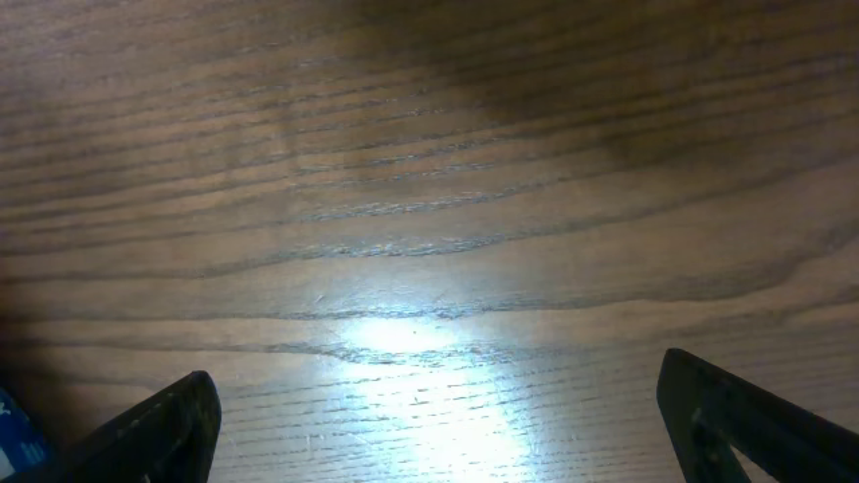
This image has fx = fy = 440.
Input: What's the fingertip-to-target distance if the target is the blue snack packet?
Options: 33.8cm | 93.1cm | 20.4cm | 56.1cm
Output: 20.4cm
